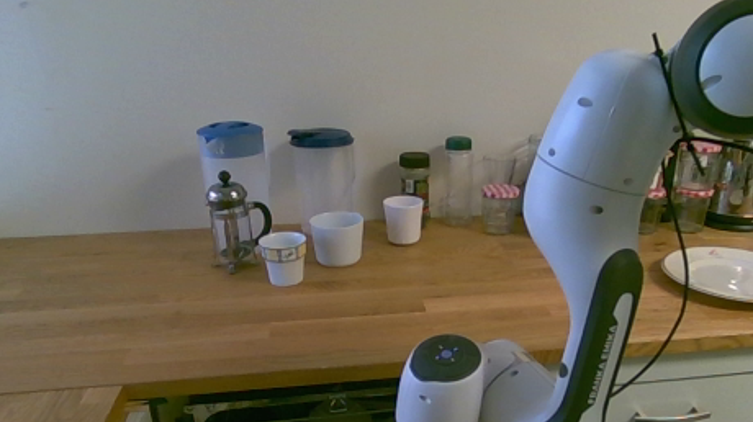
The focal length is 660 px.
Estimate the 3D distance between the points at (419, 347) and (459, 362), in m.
0.048
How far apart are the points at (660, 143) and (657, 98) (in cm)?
3.8
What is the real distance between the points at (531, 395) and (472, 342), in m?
0.080
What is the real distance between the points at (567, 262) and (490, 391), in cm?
17.6
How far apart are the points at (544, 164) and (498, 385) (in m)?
0.236
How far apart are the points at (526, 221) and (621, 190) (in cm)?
9.8
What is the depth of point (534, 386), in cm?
67.2
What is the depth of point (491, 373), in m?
0.674
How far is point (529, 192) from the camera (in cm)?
61.3
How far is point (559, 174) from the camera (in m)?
0.569
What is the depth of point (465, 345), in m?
0.660
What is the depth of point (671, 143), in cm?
55.6
